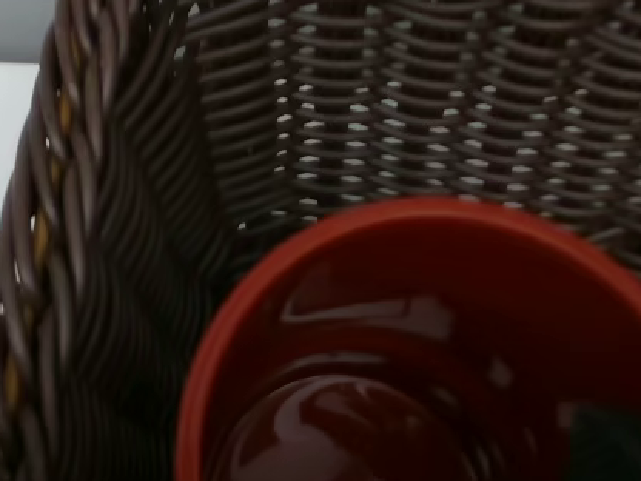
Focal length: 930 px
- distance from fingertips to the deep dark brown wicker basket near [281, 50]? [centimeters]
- 10.3 cm
